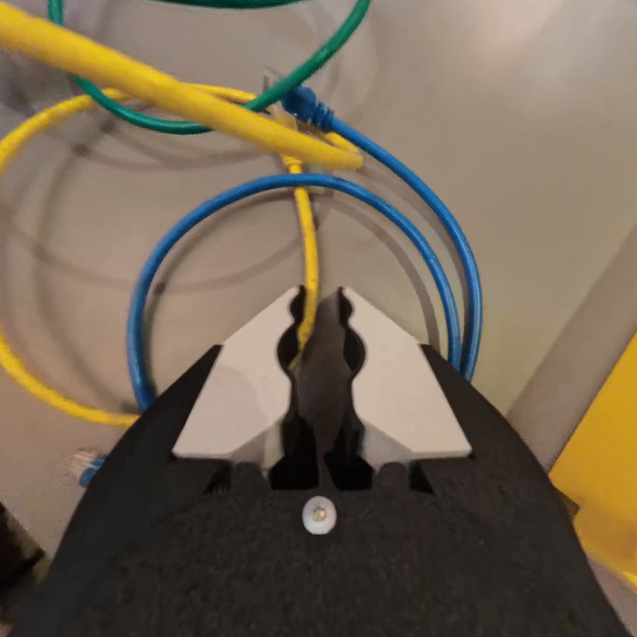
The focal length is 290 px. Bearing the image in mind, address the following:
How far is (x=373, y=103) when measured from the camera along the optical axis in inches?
6.92

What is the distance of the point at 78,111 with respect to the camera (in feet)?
0.56

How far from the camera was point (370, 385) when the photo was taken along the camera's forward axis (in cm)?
7.9

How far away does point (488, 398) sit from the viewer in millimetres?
148

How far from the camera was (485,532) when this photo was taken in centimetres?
4.7

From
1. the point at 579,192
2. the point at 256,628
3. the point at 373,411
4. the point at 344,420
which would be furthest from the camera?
the point at 579,192

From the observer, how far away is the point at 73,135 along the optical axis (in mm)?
168

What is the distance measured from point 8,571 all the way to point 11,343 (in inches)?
6.67

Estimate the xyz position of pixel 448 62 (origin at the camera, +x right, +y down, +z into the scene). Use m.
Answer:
(0.083, -0.164, 0.181)

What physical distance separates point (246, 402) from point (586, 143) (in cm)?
24.6

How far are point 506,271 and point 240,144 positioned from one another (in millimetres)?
171

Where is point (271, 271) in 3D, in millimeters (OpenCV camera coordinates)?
(-26, -26, 158)

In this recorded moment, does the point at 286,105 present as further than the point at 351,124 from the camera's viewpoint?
No

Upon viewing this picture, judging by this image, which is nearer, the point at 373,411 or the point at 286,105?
the point at 373,411

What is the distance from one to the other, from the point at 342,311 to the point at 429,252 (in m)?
0.06

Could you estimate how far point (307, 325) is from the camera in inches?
5.80

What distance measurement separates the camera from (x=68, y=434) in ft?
0.47

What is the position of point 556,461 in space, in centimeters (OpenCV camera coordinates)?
(12.2, 7.4, 14.4)

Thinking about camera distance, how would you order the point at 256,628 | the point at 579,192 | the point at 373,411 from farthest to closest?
the point at 579,192 → the point at 373,411 → the point at 256,628

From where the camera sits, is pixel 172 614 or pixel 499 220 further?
pixel 499 220

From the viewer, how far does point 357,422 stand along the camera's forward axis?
0.07 meters

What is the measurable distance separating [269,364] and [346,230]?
103 mm

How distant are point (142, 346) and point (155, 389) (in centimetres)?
2.3
